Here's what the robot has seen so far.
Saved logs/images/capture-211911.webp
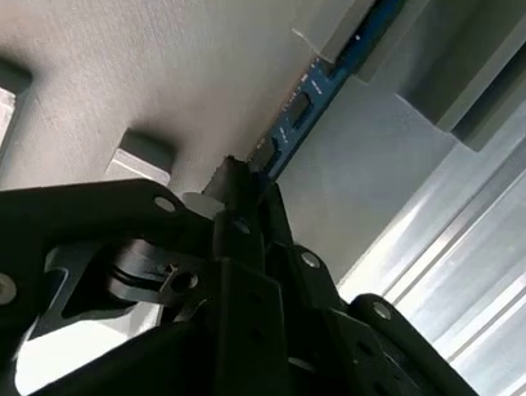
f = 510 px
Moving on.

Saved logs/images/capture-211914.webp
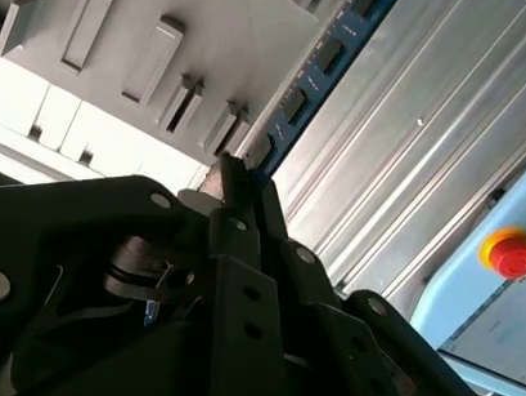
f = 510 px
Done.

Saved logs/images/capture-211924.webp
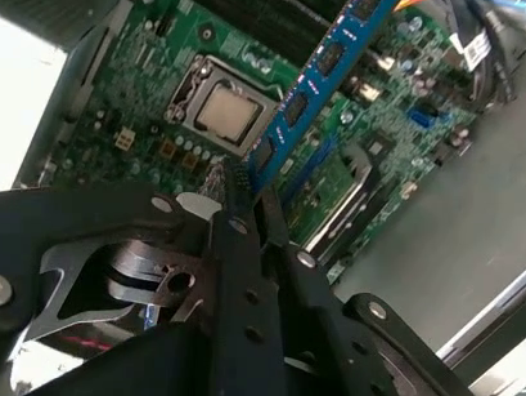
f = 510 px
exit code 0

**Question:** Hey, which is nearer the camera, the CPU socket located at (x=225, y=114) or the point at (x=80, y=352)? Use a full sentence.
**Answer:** In the depth comparison of the CPU socket located at (x=225, y=114) and the point at (x=80, y=352), the closer one is the point at (x=80, y=352).

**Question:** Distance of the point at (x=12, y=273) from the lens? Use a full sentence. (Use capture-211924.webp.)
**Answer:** The distance between the lens and the point at (x=12, y=273) is 7.4 cm.

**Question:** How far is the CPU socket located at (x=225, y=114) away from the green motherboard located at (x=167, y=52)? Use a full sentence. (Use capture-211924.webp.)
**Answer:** A string stretched from the CPU socket located at (x=225, y=114) to the green motherboard located at (x=167, y=52) would measure 5.6 cm.

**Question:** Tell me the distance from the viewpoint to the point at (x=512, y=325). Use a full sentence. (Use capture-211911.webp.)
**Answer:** Seen from the camera, the point at (x=512, y=325) lies at a depth of 20.9 cm.

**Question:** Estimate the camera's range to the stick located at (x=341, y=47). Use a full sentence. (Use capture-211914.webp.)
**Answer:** The camera sees the stick located at (x=341, y=47) at a depth of 15.5 cm.

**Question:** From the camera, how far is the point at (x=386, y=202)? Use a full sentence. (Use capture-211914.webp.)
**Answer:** The point at (x=386, y=202) sits 41.0 cm from the camera.

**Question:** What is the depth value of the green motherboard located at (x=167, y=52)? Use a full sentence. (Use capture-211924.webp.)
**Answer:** From where the picture was taken, the green motherboard located at (x=167, y=52) is about 33.9 cm away.

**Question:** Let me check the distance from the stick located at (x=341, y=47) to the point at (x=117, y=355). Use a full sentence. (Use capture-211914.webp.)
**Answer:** The distance of the stick located at (x=341, y=47) from the point at (x=117, y=355) is about 11.4 cm.

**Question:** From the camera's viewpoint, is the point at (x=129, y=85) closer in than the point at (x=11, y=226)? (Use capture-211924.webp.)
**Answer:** Nope

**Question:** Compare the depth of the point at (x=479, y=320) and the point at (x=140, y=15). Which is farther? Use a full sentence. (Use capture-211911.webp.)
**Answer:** Looking at the point at (x=479, y=320) and the point at (x=140, y=15), the one further back is the point at (x=479, y=320).

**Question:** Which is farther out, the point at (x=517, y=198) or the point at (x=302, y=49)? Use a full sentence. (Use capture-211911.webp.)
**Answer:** Seen from the camera, of the point at (x=517, y=198) and the point at (x=302, y=49) the further one is the point at (x=517, y=198).

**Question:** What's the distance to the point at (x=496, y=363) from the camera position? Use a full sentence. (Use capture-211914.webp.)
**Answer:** The scene depth at the point at (x=496, y=363) is 46.3 cm.

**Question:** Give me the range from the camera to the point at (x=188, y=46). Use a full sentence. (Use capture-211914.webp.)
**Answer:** The camera sees the point at (x=188, y=46) at a depth of 33.2 cm.

